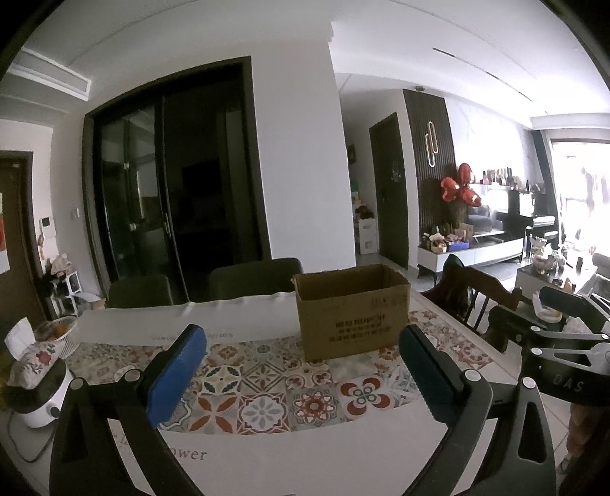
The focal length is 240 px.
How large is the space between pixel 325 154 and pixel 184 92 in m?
1.242

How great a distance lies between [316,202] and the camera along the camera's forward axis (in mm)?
1554

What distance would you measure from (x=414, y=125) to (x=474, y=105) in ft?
4.140

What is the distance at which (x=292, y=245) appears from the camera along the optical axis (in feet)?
5.272

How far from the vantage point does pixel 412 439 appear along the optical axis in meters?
0.242

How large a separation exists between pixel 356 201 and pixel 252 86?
3.162 m

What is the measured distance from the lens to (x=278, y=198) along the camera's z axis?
1.511 meters

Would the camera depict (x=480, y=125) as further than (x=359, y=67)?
Yes

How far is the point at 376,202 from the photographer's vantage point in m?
3.624

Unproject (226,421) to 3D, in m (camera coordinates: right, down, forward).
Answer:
(-0.130, 0.279, 0.319)

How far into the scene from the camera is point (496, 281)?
533 mm

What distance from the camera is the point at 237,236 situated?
5.581ft

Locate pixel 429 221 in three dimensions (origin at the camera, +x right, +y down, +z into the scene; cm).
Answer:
(152.5, -45.6, 250.4)

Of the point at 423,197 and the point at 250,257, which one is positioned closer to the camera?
the point at 250,257

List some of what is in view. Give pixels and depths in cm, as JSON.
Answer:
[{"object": "open cardboard box", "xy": [353, 311], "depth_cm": 43.7}, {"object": "patterned tablecloth", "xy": [267, 397], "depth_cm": 37.8}]

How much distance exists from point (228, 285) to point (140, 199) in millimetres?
1294

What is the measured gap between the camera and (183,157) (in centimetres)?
147.6

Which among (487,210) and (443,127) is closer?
(443,127)
